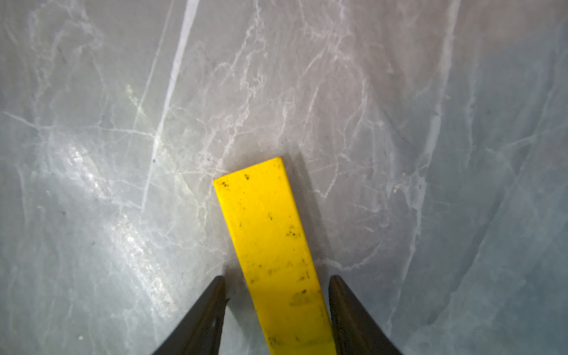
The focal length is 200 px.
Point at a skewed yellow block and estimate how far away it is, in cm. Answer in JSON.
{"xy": [255, 196], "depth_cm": 8.2}
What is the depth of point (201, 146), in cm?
9.2
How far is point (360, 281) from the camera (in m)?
0.103
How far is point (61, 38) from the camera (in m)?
0.085
